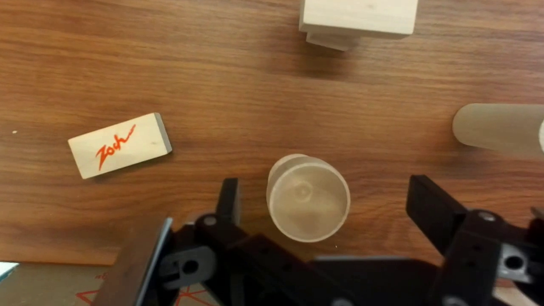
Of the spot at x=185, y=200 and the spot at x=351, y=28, the spot at x=185, y=200 is lower.
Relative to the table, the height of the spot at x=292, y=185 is 6.8 centimetres.
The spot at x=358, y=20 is 6.0 centimetres above the table.
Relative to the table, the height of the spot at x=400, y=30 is 6.0 centimetres.
